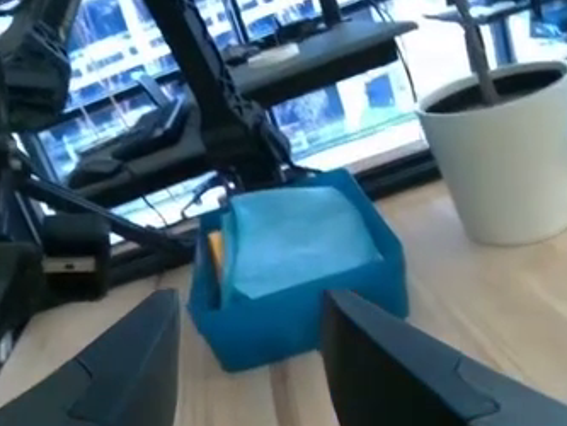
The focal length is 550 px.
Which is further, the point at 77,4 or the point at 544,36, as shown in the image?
the point at 544,36

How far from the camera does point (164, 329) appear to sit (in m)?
0.083

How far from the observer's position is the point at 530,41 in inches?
117.50

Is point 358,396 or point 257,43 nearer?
point 358,396

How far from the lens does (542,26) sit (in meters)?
2.957

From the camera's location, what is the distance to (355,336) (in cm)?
8.8

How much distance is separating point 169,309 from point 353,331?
0.100ft

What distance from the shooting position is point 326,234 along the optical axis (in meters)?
0.557

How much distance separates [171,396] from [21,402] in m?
0.036

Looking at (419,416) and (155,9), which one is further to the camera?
(155,9)

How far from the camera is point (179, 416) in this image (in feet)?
1.462

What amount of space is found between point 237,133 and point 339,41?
0.507 metres

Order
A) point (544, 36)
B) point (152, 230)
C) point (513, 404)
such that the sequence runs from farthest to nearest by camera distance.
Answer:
1. point (544, 36)
2. point (152, 230)
3. point (513, 404)

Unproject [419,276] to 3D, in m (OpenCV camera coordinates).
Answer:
(0.125, 0.060, 0.540)

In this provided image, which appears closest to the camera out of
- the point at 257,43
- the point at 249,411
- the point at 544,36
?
the point at 249,411

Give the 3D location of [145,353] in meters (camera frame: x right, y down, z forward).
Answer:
(-0.019, 0.019, 0.073)

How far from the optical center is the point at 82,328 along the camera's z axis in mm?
645

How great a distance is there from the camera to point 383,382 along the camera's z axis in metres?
0.079

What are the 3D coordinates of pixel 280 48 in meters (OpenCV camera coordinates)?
(-0.011, -0.358, 1.210)

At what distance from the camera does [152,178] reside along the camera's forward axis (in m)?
0.938

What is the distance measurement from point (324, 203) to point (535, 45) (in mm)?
2819

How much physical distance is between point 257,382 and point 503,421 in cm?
41.8

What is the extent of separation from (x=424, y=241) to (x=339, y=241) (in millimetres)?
107
